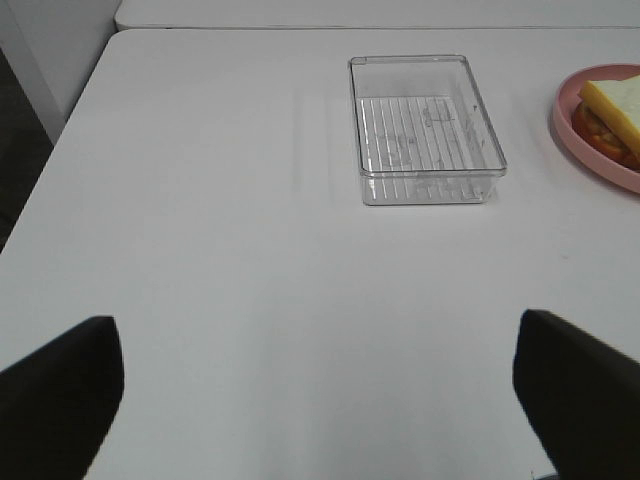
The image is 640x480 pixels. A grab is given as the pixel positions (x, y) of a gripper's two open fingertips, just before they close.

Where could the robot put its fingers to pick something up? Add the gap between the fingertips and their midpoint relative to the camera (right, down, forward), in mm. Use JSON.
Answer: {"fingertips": [[446, 123], [505, 137]], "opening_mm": 61, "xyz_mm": [166, -92, 522]}

